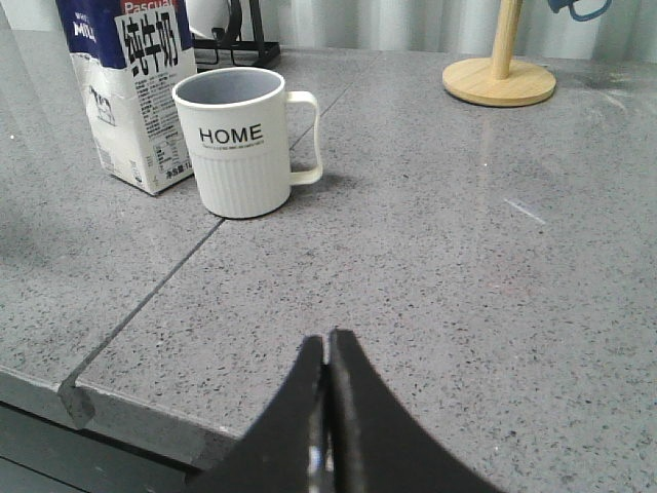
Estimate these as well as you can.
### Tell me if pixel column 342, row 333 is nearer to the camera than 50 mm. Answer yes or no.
No

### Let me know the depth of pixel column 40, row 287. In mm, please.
348 mm

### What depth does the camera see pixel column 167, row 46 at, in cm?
39.6 cm

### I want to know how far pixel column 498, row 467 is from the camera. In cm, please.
23.1 cm

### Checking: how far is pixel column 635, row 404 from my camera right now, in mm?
253 mm

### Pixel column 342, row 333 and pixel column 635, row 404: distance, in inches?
8.5 in

